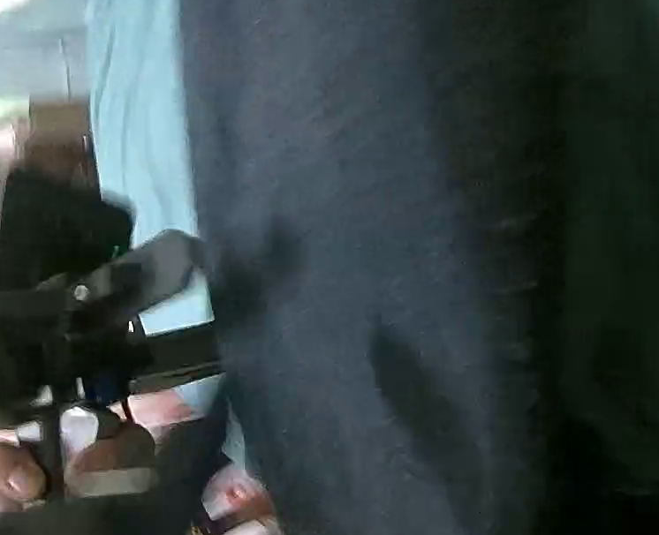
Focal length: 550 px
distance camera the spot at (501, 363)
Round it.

8 centimeters, roughly.

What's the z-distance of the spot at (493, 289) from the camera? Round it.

The depth is 8 centimeters.

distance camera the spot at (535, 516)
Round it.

That's 8 centimeters.

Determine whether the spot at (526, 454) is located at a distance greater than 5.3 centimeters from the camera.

Yes.

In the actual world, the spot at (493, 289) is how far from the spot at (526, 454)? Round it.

They're about 3 centimeters apart.

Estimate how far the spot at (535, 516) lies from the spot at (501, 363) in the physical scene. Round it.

I'd say 3 centimeters.

